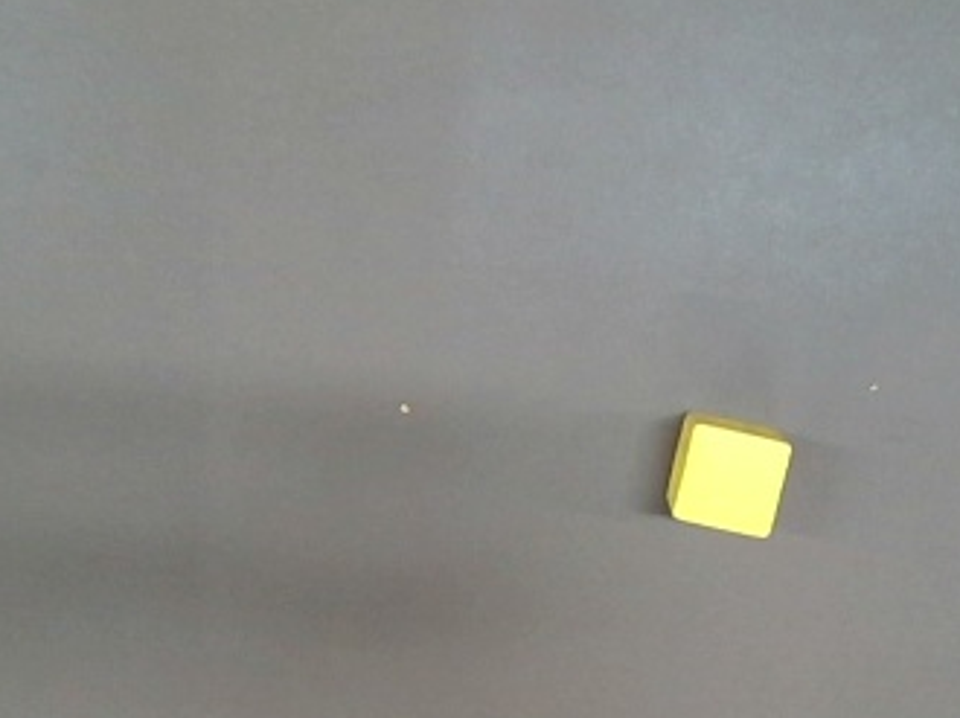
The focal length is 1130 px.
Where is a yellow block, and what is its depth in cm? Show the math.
Position in the image: (728, 463)
Endpoints: (676, 462), (781, 488)
Size in pixels = sqrt((781 - 676)^2 + (488 - 462)^2) = 108 px
Real size ≈ 5.3 cm
Depth = focal length * real size / size in pixels = 1130 * 5.3 / 108 = 55.5 cm
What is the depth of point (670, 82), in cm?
56.1
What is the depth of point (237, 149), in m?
0.578
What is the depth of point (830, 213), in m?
0.570
